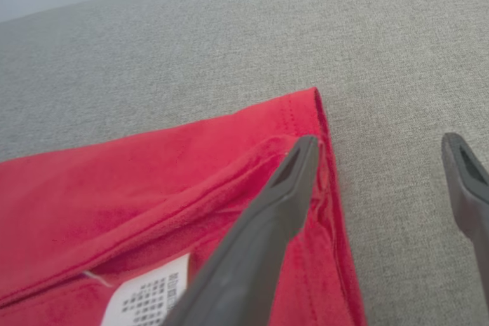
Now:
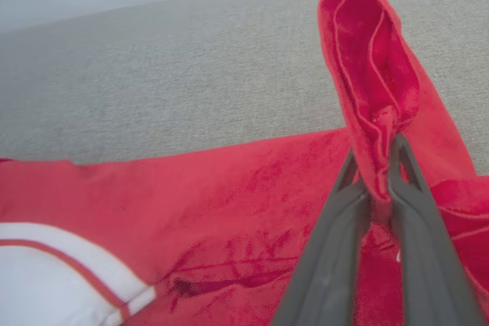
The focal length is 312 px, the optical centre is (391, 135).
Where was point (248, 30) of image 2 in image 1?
[142, 21]
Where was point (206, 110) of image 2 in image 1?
[63, 110]
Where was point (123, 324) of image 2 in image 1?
out of view
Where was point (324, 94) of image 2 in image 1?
[198, 85]
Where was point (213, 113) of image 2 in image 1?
[68, 113]
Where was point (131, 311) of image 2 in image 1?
out of view
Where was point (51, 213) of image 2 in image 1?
out of view
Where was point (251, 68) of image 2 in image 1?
[128, 61]
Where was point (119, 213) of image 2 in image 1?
out of view
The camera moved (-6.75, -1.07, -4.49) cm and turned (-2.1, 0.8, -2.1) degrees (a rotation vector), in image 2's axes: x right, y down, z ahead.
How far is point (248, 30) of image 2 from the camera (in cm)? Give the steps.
Match in image 1: (142, 21)
Lens distortion: too large to triangulate
Depth: about 27.6 cm
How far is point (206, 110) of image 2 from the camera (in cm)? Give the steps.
Match in image 1: (63, 110)
Lens distortion: too large to triangulate
Depth: about 22.1 cm
